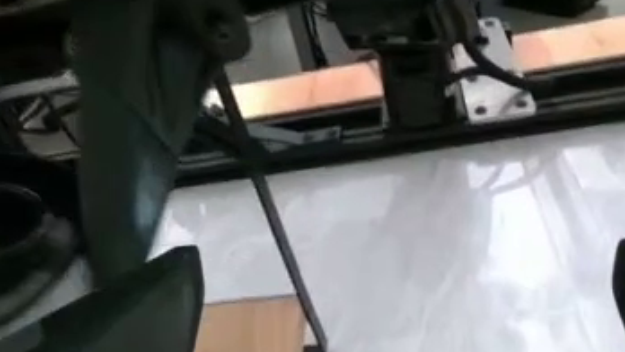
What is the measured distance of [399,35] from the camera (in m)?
0.42

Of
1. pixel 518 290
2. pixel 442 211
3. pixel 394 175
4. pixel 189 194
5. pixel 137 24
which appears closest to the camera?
pixel 137 24

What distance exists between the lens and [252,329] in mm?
290

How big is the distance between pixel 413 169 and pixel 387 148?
1.39 inches

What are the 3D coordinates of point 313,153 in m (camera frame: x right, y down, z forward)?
(0.002, -0.019, 0.489)

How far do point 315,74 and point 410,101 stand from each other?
18.2cm

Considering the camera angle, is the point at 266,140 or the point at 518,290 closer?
the point at 518,290

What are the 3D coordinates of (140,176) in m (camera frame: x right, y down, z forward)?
(-0.033, 0.000, 0.114)

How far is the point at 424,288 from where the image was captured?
1.140 feet

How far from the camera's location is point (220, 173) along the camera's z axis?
51.7 centimetres

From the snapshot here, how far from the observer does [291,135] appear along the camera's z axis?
1.657ft

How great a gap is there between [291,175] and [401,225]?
5.04 inches

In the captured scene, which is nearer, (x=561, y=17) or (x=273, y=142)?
(x=273, y=142)

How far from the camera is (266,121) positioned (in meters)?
0.55

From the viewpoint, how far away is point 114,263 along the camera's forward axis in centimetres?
11.1

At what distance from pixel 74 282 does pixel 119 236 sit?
0.45 inches

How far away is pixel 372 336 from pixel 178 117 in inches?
9.35

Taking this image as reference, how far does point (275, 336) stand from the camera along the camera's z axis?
0.924 ft

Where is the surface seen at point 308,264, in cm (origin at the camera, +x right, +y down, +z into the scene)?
(-0.2, 6.0, 39.4)

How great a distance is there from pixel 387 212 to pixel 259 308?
148mm

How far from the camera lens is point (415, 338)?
1.047ft

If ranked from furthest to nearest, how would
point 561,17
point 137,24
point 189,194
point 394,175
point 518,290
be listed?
point 561,17, point 189,194, point 394,175, point 518,290, point 137,24

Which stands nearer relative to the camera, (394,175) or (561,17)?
(394,175)
